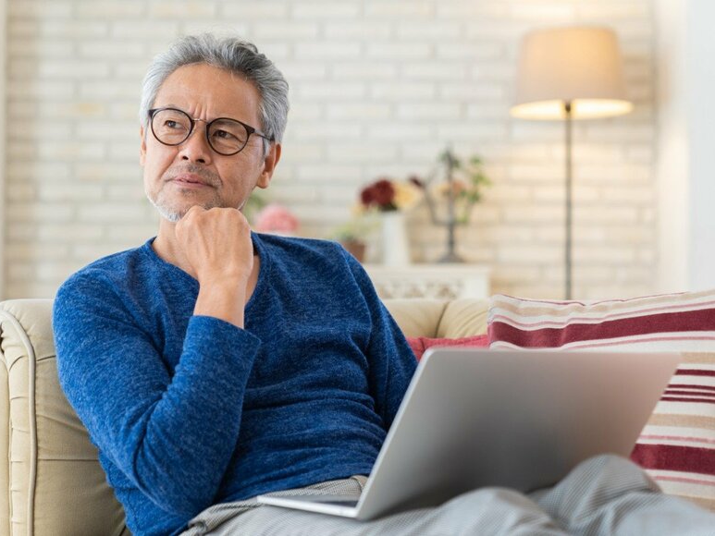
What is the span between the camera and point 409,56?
13.5ft

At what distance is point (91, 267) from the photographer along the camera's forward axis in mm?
1518

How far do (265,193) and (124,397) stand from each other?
9.35 feet

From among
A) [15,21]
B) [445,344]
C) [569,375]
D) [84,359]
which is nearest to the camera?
[569,375]

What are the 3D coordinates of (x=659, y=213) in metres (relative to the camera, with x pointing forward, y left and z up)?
(4.05, -1.26, 0.23)

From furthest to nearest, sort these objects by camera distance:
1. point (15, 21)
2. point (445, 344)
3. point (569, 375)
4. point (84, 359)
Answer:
point (15, 21) → point (445, 344) → point (84, 359) → point (569, 375)

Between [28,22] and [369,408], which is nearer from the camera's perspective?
[369,408]

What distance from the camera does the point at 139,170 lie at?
4.14 meters

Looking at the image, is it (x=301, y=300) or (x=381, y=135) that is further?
(x=381, y=135)

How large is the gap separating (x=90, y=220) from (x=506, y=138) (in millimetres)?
1807

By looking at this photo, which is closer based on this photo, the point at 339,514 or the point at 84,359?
the point at 339,514

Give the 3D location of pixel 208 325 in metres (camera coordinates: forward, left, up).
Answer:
(1.32, 0.20, -0.08)

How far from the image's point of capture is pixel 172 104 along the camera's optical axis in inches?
64.2

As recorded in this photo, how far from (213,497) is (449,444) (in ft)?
1.43

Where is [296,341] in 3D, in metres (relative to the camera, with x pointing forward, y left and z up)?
(1.55, 0.10, -0.12)

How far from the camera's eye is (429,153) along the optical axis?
4120mm

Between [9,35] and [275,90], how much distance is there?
9.11 feet

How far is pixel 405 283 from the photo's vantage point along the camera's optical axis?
12.7 ft

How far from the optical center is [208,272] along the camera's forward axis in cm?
142

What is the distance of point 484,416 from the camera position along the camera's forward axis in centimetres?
109

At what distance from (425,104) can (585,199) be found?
791mm

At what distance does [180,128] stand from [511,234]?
2679mm

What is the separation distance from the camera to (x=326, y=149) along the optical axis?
13.6ft
